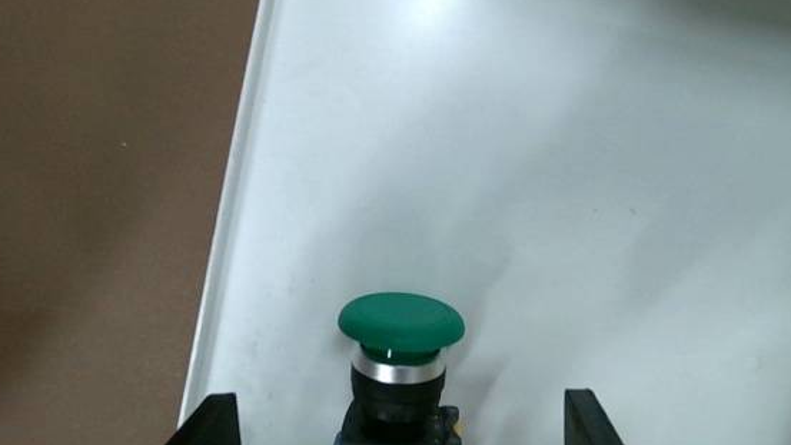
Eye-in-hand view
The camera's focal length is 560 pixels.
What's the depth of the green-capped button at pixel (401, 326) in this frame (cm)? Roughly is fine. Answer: 16
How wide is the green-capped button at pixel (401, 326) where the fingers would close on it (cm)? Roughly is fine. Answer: 4
